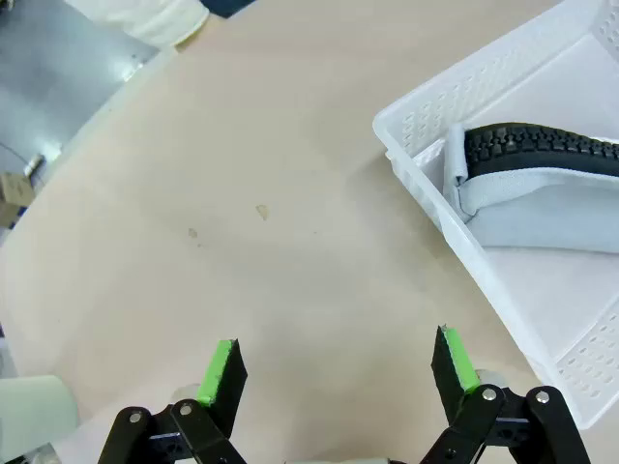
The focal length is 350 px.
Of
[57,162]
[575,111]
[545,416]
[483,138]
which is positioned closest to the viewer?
[545,416]

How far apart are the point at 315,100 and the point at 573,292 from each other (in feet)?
0.827

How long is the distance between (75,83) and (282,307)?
1.972 metres

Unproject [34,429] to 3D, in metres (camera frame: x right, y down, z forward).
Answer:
(-0.252, 0.176, 0.212)

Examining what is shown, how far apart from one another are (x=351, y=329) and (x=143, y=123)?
26.4 cm

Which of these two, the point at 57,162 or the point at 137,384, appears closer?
the point at 137,384

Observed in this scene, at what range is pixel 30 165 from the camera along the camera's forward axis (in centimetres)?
148.5

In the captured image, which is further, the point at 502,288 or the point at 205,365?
the point at 205,365

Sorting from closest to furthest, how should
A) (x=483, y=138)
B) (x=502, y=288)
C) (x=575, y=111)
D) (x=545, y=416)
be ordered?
(x=545, y=416), (x=502, y=288), (x=483, y=138), (x=575, y=111)

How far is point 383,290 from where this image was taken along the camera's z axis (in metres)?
0.240

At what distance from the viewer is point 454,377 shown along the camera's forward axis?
0.341ft

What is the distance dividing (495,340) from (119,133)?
37.7 centimetres

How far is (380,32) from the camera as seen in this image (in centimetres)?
26.6

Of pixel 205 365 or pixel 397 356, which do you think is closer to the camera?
pixel 397 356

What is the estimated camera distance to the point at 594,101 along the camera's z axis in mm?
218

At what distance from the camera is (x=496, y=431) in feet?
0.264

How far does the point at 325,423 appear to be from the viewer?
0.769 ft

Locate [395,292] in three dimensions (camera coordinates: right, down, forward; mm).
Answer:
(59, 38, 238)

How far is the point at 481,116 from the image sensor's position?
0.240 m

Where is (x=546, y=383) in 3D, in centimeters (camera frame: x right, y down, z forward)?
(13.4, 8.3, 15.4)

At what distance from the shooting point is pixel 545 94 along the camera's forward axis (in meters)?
0.232

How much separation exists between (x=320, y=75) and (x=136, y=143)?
181 millimetres

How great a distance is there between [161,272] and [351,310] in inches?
6.23
